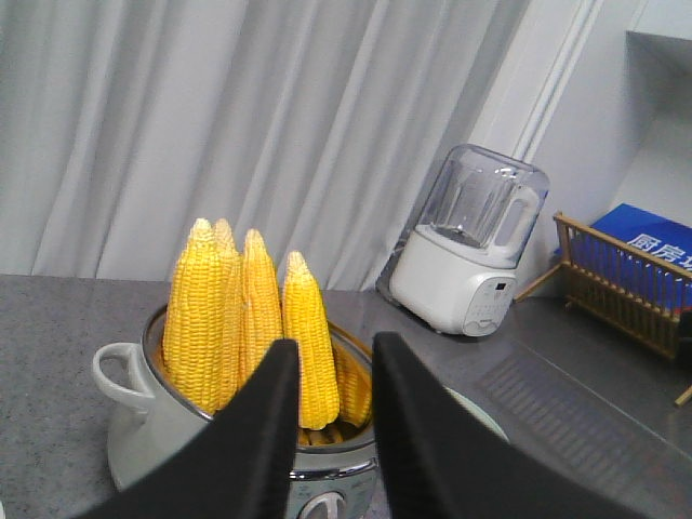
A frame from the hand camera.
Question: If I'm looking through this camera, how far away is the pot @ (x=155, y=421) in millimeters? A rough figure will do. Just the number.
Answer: 399

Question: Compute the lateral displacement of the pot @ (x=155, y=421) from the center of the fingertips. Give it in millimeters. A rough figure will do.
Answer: 127 to the left

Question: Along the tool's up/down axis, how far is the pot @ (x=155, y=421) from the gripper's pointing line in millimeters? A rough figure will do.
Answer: 199 down

